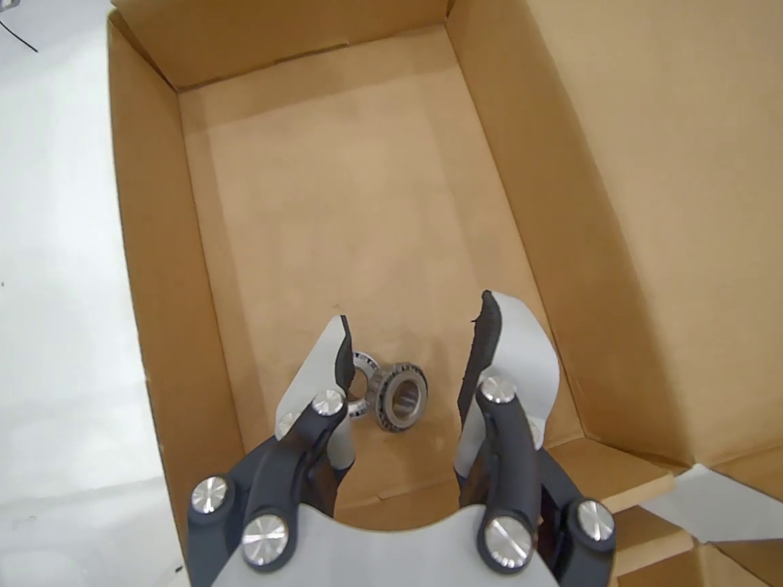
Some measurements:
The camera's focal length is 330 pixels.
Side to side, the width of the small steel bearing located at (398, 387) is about 3 cm.
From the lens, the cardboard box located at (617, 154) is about 14 cm away.
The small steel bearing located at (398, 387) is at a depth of 17 cm.
